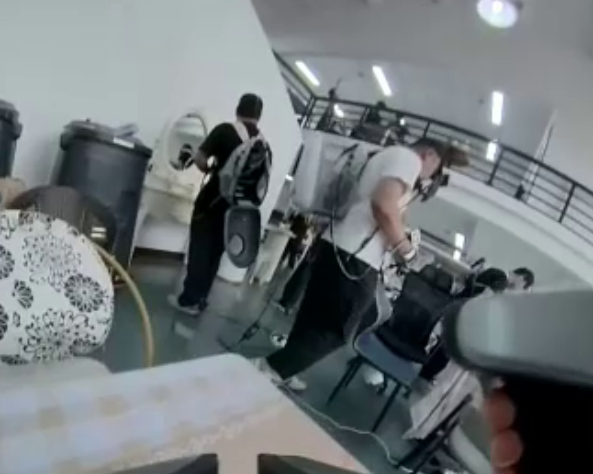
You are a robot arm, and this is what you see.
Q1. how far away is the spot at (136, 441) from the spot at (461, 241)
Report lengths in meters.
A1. They're about 5.930 m apart.

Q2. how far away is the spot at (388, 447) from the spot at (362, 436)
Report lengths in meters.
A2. They're about 0.209 m apart.

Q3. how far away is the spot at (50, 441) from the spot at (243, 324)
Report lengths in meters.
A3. They're about 2.083 m apart.

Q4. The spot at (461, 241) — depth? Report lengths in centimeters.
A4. Maybe 515.8 cm.

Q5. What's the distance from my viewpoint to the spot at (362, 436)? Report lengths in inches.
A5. Approximately 57.2 in.

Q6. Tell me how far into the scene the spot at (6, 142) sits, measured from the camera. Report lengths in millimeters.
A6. It's 977 mm away.

